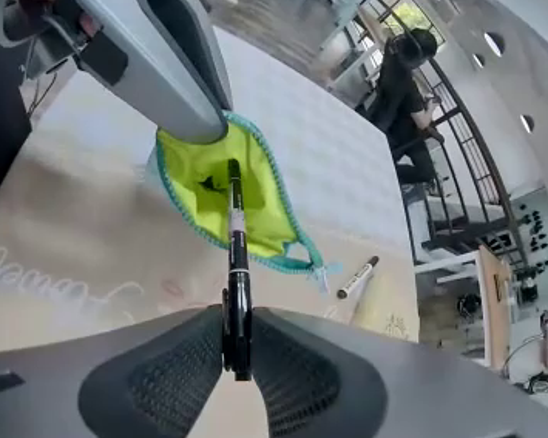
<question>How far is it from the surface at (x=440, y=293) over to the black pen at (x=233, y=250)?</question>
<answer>312.3 cm.</answer>
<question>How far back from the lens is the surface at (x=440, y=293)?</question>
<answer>242.6 cm.</answer>
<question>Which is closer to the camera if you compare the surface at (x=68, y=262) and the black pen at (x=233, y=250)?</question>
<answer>The black pen at (x=233, y=250).</answer>
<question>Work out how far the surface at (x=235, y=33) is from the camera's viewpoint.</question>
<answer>180.1 cm.</answer>
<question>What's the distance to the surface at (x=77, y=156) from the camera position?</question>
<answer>20.0 cm.</answer>
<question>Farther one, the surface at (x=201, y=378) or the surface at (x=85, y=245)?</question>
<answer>The surface at (x=85, y=245).</answer>
